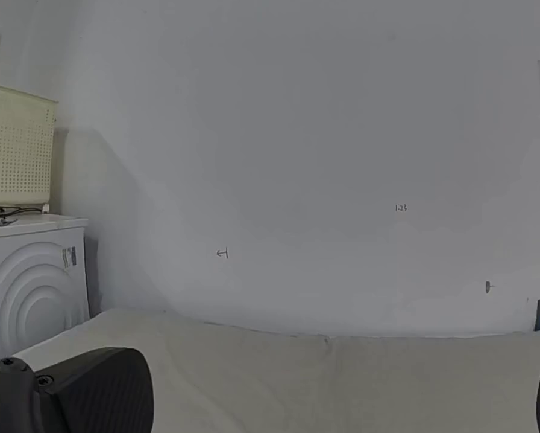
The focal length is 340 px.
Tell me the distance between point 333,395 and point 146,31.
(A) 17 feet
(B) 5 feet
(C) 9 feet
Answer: B
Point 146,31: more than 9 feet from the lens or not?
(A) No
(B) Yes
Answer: A
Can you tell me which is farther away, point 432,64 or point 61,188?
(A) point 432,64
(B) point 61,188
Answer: B
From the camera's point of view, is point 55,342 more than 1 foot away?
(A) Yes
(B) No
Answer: A
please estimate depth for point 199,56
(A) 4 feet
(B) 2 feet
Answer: A
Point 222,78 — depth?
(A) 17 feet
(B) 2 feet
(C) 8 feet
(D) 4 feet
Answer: D
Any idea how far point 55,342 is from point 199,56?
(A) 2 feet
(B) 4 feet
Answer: B
